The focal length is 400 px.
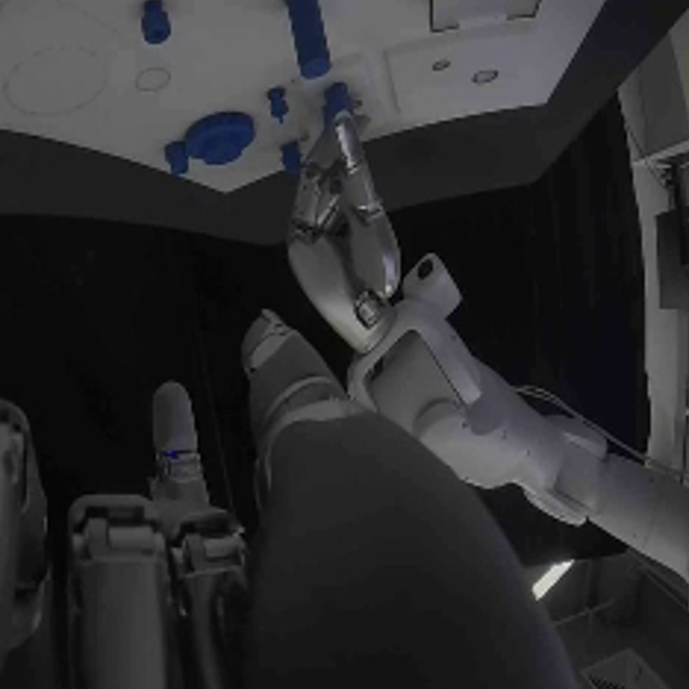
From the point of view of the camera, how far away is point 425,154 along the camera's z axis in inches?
21.02

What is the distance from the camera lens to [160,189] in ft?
1.376

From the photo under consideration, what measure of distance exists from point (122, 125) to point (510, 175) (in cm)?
63.7

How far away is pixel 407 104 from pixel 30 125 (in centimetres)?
31.1

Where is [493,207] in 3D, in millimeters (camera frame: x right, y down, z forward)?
(502, -381, 1305)

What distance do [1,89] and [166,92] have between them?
11.3 cm

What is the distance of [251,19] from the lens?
20.9cm

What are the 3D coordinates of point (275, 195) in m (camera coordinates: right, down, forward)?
(-0.097, -0.179, 0.578)

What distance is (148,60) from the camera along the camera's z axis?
0.210 meters

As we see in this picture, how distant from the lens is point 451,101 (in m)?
0.367

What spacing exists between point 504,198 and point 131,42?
4.401ft

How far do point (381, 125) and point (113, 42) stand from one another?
277 mm

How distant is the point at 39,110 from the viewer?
0.652ft

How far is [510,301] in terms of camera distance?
51.79 inches

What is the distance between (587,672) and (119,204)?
3.031 metres

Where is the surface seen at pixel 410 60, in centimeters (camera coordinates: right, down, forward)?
(5.4, -17.4, 28.3)

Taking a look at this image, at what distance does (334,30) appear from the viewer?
24.3 cm

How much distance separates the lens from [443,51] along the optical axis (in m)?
0.275
